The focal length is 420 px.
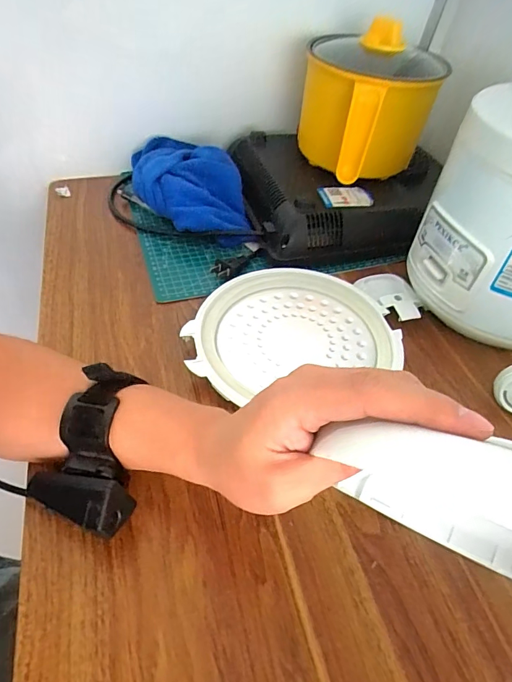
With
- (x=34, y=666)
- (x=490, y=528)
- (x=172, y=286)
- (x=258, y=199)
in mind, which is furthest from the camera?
(x=258, y=199)

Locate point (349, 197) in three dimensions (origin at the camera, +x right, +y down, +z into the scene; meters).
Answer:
(0.117, -0.180, 0.532)

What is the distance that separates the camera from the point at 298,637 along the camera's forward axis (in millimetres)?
270

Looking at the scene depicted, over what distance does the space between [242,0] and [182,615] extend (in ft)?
1.568

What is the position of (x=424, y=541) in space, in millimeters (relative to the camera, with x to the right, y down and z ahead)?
(125, 149, 315)

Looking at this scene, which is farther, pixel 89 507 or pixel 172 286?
pixel 172 286

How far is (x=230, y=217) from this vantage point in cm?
53.7

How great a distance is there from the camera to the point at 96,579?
0.926ft

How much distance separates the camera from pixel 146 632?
0.871ft

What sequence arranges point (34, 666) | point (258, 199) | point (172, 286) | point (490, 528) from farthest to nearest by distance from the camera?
point (258, 199), point (172, 286), point (490, 528), point (34, 666)

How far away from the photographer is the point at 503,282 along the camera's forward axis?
381 mm

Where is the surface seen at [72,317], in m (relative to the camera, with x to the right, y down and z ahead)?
(-0.192, -0.024, 0.442)

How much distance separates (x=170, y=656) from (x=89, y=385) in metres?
0.178

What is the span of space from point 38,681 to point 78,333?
277 millimetres

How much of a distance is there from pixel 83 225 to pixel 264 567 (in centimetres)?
46.9

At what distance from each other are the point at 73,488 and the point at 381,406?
0.210 metres

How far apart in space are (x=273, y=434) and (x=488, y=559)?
211mm

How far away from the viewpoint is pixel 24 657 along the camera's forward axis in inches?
9.90

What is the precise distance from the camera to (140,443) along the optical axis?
27.5cm

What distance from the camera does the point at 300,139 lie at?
585 millimetres

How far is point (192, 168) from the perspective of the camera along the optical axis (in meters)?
0.533

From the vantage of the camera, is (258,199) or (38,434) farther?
(258,199)

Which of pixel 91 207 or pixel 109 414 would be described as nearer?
pixel 109 414
